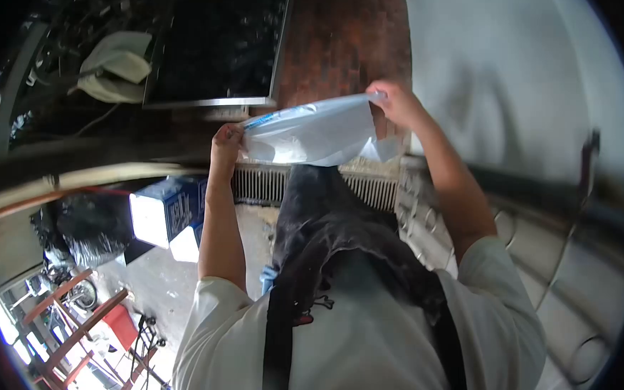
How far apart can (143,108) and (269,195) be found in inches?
37.88

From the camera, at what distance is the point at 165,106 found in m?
0.71

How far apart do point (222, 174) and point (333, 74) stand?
3.317 feet

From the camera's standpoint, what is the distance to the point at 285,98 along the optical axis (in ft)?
3.92

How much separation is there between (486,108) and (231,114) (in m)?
0.95

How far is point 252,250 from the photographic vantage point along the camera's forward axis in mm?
1542

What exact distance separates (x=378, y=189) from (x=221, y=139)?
1.23 metres

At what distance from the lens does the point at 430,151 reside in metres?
0.35

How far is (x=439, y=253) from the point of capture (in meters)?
0.74

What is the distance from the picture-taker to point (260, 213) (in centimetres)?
147.5

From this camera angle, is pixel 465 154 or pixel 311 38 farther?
pixel 311 38

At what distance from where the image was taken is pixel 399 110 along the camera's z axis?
357 millimetres

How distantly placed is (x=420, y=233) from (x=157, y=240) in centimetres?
125.0

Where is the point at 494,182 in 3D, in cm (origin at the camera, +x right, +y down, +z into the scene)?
(46.4, -3.3, 41.6)

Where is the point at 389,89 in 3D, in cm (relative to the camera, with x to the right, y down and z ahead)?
(14.6, -19.9, 36.1)

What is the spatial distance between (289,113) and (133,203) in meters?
0.91

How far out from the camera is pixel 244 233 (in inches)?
60.15

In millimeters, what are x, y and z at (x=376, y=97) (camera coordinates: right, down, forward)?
(129, -196, 394)

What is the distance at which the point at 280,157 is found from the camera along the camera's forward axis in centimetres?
58.2
